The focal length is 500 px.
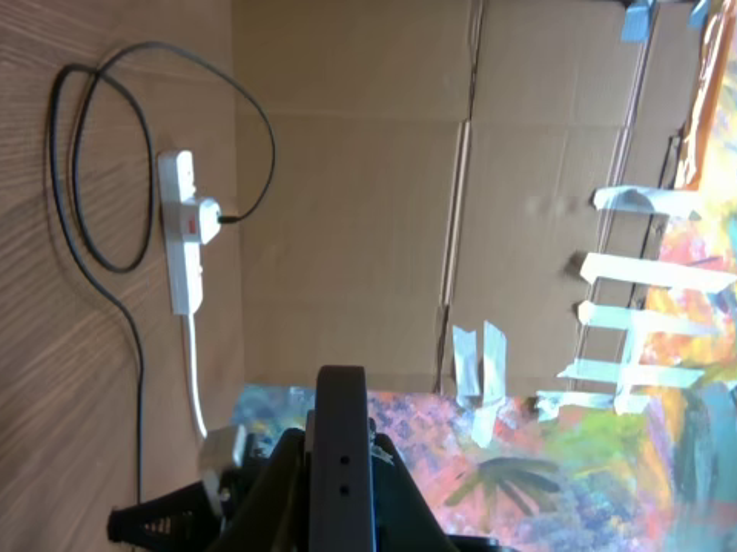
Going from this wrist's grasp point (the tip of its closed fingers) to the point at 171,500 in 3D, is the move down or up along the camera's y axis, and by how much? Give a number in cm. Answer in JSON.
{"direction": "down", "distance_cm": 12.5}

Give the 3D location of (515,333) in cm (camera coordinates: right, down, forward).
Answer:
(32.0, 12.6, 111.0)

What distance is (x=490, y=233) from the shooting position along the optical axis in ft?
3.363

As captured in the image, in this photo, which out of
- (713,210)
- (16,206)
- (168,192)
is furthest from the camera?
(713,210)

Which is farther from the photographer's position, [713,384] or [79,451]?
[713,384]

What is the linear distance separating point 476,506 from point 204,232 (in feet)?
3.489

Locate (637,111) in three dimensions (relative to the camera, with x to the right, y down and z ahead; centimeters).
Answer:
(50.4, -30.9, 95.5)

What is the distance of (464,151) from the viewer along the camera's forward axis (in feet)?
3.170

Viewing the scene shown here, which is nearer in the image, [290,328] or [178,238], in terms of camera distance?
[178,238]

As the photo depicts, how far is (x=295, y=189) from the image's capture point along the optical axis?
982 mm

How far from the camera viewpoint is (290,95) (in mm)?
923

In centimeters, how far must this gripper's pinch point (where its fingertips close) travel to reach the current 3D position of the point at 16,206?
33.5

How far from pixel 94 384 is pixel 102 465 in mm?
84

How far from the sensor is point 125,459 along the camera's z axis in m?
0.507

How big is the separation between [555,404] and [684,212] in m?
0.497

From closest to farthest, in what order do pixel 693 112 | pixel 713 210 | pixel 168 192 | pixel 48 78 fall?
pixel 48 78 → pixel 168 192 → pixel 693 112 → pixel 713 210

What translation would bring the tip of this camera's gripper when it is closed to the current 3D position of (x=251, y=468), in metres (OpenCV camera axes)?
(-0.062, 0.078, 0.190)

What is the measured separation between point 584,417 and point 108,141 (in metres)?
1.159

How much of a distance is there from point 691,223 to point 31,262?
3.739 feet

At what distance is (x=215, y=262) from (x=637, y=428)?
3.458 ft

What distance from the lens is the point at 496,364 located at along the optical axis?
113.9cm

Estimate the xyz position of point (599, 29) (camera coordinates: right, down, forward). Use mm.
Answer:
(411, -440, 905)

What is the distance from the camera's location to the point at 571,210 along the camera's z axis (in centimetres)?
101.5

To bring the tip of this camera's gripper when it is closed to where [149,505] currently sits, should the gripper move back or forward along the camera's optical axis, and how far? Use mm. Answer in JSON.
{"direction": "forward", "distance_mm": 248}

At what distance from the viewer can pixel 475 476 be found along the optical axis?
1.256 meters

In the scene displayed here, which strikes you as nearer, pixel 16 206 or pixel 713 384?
pixel 16 206

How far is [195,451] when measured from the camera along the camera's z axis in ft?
2.480
